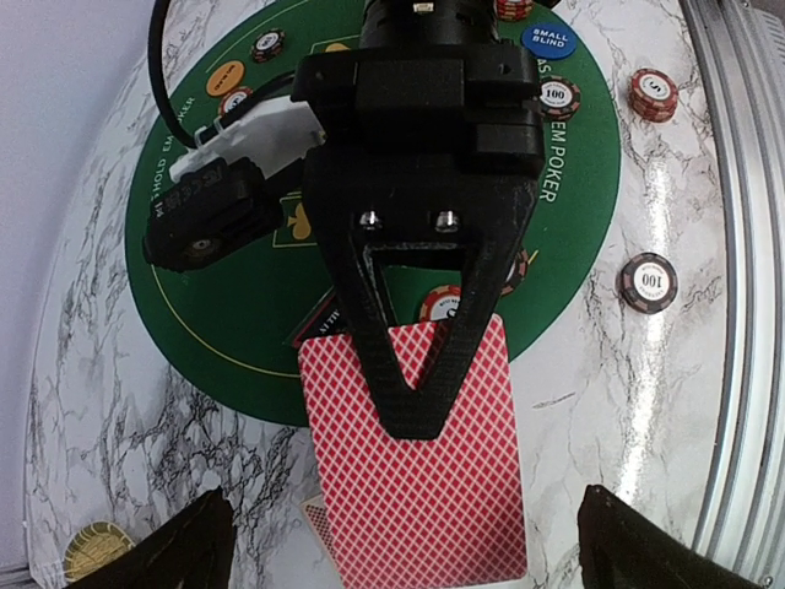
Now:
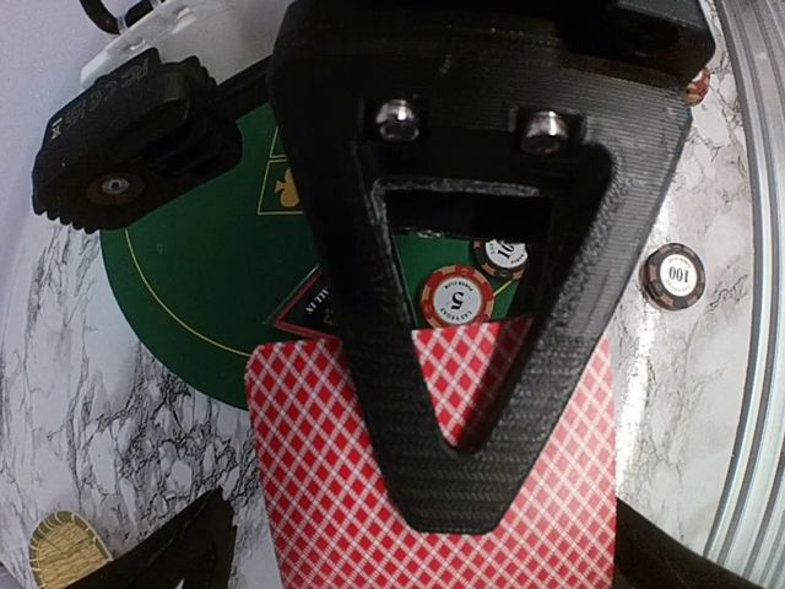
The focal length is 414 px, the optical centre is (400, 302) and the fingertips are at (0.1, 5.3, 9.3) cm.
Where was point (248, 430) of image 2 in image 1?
[271, 438]
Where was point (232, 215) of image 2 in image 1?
[250, 248]
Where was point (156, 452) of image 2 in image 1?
[187, 464]
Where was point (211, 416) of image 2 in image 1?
[238, 428]
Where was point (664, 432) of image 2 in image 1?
[646, 425]
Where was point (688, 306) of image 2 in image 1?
[662, 308]
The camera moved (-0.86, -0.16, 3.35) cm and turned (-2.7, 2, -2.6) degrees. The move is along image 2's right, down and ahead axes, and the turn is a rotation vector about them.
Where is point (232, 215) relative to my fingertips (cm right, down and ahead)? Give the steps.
Match in image 1: (250, 248)
Lens distortion: small
Without the rotation = (250, 248) rotated by (2.7, -2, 2.6) degrees = (235, 220)
Disparity in y = 220 - 215 = 5 px, too small to triangulate
Depth ~ 28.2 cm
Right of the camera ~ -12.3 cm
Down from the camera ~ -6.4 cm
From the fingertips = (right, down, depth) - fingertips = (-12.3, -6.4, 28.2) - (0.1, 5.3, 9.3) = (-12.4, -11.7, 18.9) cm
Would the fingertips close on that exact spot? no
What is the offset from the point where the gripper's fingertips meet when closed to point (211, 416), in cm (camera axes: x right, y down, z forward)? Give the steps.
Match in image 1: (238, 428)
Lens distortion: large, but it mostly cancels out here
Without the rotation = (238, 428) rotated by (2.7, -2, 2.6) degrees = (218, 401)
Disparity in y = 401 - 416 = -15 px
Pixels from centre = 401 - 302 = 99 px
Depth = (focal length * move down - pixels from centre * move ahead) / disparity = (414 * (-0.16) - 99 * 3.35) / (-15) = (-66.24 - 331.65) / (-15) = -397.89 / (-15) = 26.5 cm
Right of the camera ~ -13.3 cm
Down from the camera ~ 8.0 cm
From the fingertips = (right, down, depth) - fingertips = (-13.3, 8.0, 26.5) - (0.1, 5.3, 9.3) = (-13.4, 2.7, 17.2) cm
Would the fingertips close on that exact spot? no
